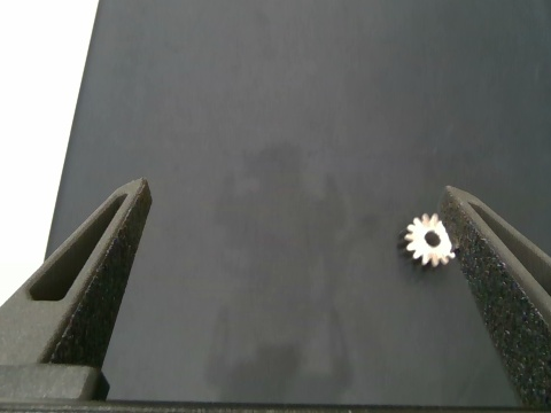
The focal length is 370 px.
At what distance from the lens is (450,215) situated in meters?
0.12

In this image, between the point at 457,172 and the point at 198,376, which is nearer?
the point at 198,376

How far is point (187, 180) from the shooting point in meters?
0.41

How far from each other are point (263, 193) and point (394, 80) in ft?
0.68

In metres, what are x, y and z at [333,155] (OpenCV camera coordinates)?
(0.064, -0.056, 0.414)

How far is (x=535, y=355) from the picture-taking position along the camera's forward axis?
81 millimetres

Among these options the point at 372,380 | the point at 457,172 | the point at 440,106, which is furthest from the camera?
the point at 440,106

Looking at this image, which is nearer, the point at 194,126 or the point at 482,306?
the point at 482,306

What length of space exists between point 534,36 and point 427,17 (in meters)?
0.13

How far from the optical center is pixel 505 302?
91mm

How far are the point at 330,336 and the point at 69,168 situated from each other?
1.106 feet

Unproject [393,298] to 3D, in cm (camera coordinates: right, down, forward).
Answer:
(11.4, 9.0, 36.6)

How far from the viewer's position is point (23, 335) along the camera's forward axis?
66 millimetres

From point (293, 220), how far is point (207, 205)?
9.3cm

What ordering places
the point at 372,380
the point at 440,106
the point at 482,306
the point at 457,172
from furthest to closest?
the point at 440,106 → the point at 457,172 → the point at 372,380 → the point at 482,306

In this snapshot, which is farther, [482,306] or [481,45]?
[481,45]

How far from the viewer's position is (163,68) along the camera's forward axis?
0.45 m

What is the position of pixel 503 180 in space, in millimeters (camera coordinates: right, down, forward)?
(241, -27, 400)

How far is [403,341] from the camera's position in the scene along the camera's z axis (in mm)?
353

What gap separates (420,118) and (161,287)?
0.34 m

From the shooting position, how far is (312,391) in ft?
1.12

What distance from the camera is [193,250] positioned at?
38.4cm
